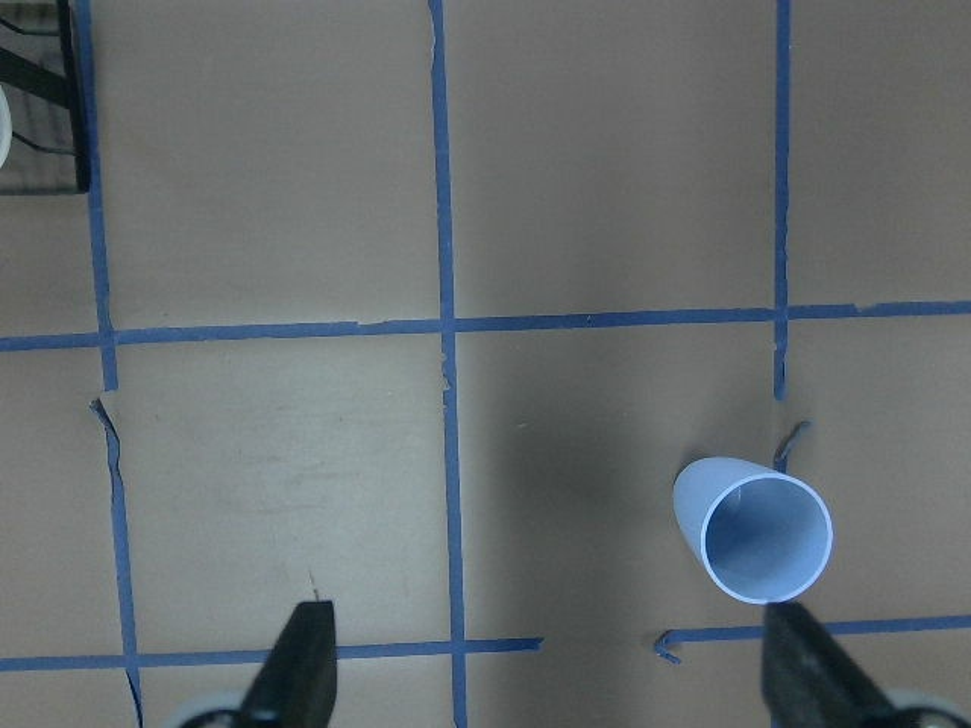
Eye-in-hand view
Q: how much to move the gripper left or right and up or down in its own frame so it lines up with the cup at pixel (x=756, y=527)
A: 17 cm right / 9 cm down
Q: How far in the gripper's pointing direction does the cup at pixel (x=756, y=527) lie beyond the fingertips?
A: 33 cm
